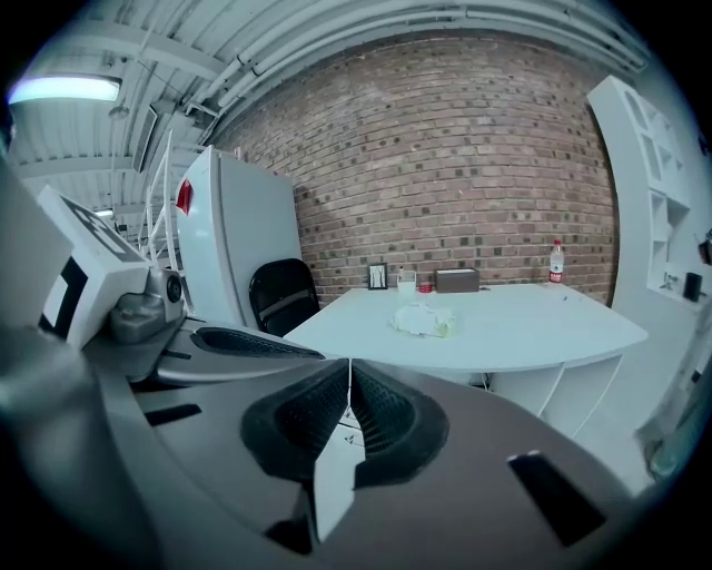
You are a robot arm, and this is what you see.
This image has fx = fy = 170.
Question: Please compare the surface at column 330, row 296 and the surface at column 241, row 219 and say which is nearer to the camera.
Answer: the surface at column 241, row 219

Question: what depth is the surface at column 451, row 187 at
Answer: 70.2 centimeters

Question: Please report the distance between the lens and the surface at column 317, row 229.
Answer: 103.4 centimeters

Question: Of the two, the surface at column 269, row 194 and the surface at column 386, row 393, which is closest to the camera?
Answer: the surface at column 386, row 393

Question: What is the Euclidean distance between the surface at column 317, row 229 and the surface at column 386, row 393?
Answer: 106.4 centimeters

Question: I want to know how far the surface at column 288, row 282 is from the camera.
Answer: 85.9 centimeters

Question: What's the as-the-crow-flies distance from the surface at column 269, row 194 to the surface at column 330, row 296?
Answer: 72.2 centimeters

